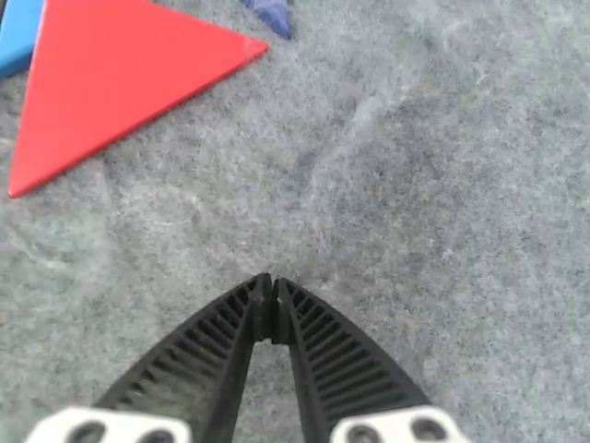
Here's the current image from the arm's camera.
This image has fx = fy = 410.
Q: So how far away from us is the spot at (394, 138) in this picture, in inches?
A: It's about 6.2 inches away.
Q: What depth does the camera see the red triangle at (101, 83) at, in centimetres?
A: I'd estimate 13.0 centimetres.
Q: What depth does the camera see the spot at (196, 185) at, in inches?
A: Maybe 5.6 inches.
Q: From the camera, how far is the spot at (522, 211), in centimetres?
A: I'd estimate 16.5 centimetres.
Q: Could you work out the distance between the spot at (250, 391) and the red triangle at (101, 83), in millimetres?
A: Just about 108 millimetres.
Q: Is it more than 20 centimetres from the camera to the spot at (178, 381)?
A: No.
